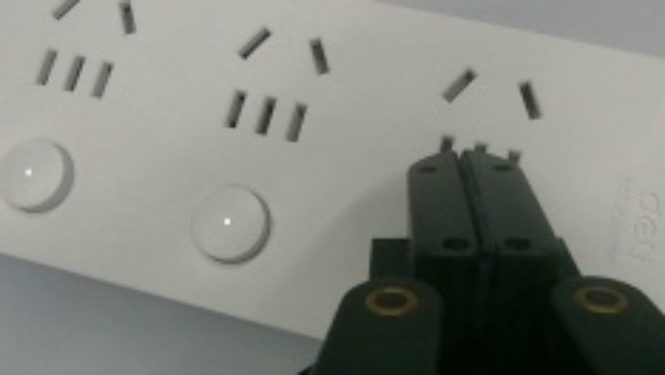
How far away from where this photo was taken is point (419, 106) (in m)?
0.123

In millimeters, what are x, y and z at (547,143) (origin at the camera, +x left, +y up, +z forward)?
(-41, 9, 115)

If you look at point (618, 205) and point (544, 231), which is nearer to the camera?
point (544, 231)

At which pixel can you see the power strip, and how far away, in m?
(240, 106), 0.134 m

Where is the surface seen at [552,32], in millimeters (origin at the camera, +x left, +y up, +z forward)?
(-57, 40, 156)

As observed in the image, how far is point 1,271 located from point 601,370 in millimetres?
154

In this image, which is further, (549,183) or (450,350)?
(549,183)

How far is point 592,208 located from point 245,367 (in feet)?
0.285

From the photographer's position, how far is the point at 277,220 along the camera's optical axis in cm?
12.3

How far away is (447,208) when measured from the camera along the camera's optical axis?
8.8 cm

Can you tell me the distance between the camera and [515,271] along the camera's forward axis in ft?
0.249

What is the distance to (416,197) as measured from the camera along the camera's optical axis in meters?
0.092

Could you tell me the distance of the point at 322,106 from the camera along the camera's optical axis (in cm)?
12.8

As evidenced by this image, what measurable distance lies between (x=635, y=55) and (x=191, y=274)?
0.317ft

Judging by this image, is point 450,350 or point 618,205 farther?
point 618,205

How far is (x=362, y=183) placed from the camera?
121 millimetres

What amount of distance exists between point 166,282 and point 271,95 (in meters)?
0.043

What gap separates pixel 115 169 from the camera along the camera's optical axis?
0.134 meters
